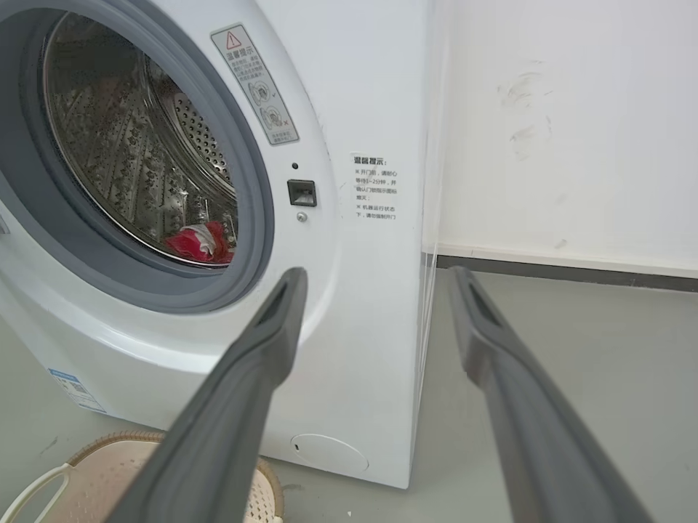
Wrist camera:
Question: What depth does the camera see the spot at pixel [349, 130] at in centimetres?
Answer: 23.3 cm.

Question: the spot at pixel [555, 442] or the spot at pixel [254, 80] nearer to camera
Answer: The spot at pixel [555, 442].

Question: Looking from the camera, how much further away is the spot at pixel [75, 337] than the spot at pixel [261, 249] in centimetres?
Answer: 16.7 cm.

Question: Is distance camera to the spot at pixel [169, 357] smaller than 72 cm? Answer yes or no.
Answer: Yes.

Question: Using depth, how far is the spot at pixel [254, 80] from the spot at pixel [75, 337] in centimetres?
Answer: 46.5 cm.

Question: Along the viewing direction, how far away is the spot at pixel [584, 197] in centimetres?
Answer: 77.0 cm.

